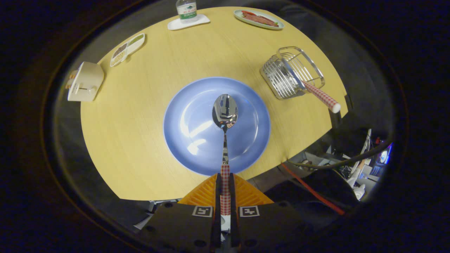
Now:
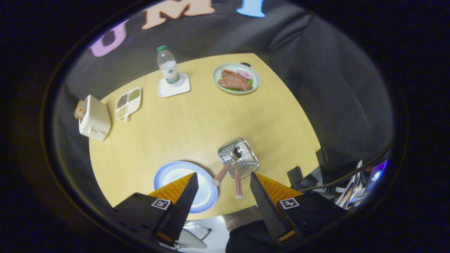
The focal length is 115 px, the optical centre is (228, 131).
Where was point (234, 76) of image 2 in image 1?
[258, 17]
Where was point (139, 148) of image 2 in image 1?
[142, 82]
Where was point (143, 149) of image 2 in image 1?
[148, 81]
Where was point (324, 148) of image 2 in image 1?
[350, 94]
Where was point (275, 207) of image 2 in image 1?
on the gripper
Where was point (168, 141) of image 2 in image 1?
[187, 63]
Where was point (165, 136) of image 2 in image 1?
[181, 59]
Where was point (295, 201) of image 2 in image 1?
on the gripper
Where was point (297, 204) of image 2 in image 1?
on the gripper
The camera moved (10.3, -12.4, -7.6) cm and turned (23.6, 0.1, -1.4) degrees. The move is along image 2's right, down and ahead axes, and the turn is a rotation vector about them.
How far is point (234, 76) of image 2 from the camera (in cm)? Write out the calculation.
Same point in image 1: (258, 17)
Lens distortion: too large to triangulate
Depth by eye ≈ 47.0 cm
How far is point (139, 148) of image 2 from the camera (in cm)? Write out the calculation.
Same point in image 1: (142, 82)
Lens distortion: too large to triangulate
Depth by eye ≈ 32.0 cm
